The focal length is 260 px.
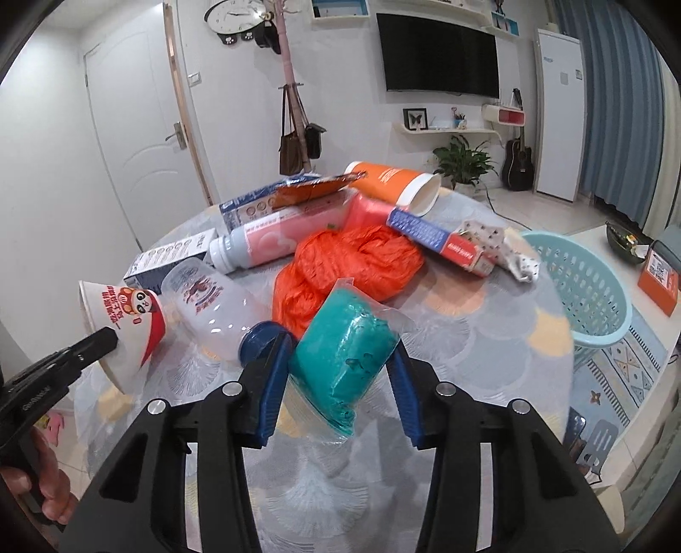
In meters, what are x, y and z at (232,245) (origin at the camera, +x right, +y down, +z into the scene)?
(-0.110, -0.032, 0.251)

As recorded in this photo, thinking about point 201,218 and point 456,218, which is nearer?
point 456,218

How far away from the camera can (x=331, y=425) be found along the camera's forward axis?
0.334 ft

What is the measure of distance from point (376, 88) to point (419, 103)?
0.35 m

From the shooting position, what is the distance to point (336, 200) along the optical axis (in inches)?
10.28

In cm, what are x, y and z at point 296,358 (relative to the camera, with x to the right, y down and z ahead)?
(-2.0, 3.7, 11.4)

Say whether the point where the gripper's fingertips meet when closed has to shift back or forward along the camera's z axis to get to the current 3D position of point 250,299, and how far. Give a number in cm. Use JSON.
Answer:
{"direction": "forward", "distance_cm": 5.5}

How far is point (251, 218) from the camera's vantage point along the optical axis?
29.7 cm

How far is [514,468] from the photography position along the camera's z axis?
1.71 inches

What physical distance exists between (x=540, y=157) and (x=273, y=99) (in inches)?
91.56

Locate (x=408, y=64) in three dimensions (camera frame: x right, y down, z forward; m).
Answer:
(0.465, -1.439, 1.304)

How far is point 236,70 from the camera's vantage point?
46.21 inches

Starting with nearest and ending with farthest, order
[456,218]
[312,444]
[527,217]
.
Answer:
1. [312,444]
2. [456,218]
3. [527,217]

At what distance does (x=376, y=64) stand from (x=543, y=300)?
1.85 m

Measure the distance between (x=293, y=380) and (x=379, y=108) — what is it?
1884 millimetres

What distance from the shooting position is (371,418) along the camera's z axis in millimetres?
142

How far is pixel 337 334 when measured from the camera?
106 mm

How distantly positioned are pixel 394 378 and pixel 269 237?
0.643ft

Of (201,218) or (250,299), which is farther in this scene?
(201,218)

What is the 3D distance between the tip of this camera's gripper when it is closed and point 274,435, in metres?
0.08

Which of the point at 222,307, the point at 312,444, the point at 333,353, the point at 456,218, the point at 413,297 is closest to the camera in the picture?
the point at 333,353

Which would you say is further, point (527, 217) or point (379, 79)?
point (527, 217)

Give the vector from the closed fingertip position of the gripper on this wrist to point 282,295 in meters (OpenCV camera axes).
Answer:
(-0.046, -0.022, 0.075)

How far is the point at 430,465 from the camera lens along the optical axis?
0.369ft

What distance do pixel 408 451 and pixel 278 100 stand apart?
1791 mm

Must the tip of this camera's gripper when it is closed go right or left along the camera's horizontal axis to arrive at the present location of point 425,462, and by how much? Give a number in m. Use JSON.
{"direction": "right", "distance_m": 0.047}

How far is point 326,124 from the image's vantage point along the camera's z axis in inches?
60.48
